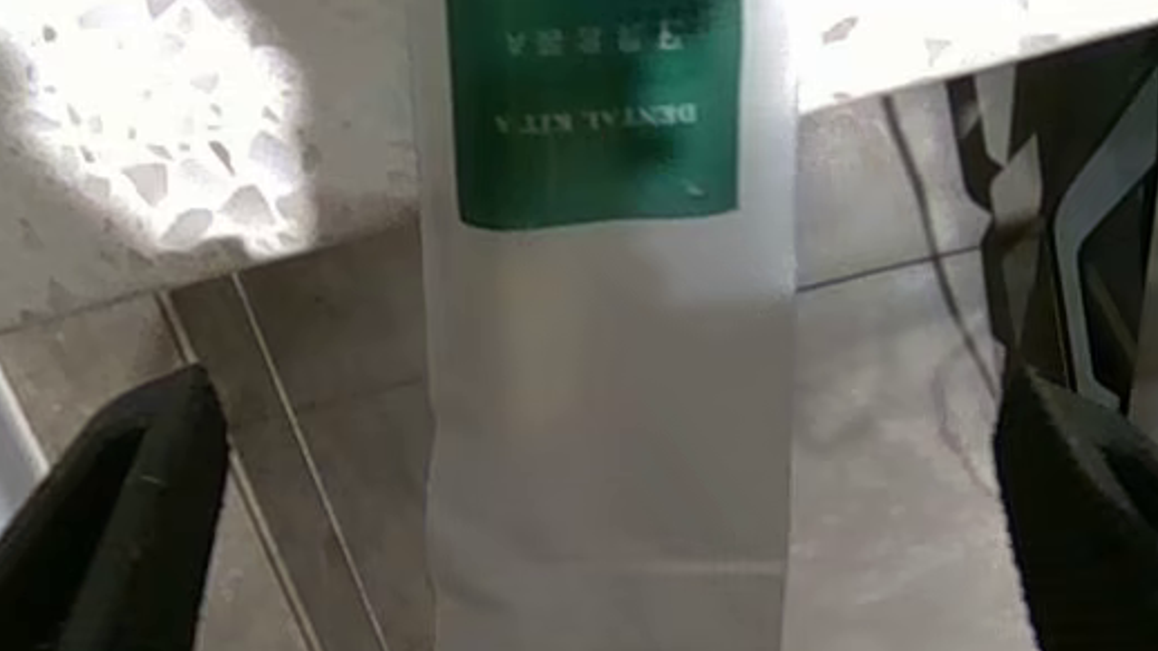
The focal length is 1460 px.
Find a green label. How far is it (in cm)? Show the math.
Pixel: (598, 5)
Endpoints: (452, 80), (738, 65)
Apparent span = sqrt((738 - 452)^2 + (80 - 65)^2) = 286 px
True span ≈ 2.7 cm
Distance = focal length * true span / apparent span = 1460 * 2.7 / 286 = 13.8 cm
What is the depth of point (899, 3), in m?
0.143
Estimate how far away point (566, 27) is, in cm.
13.4
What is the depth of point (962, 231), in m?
1.058
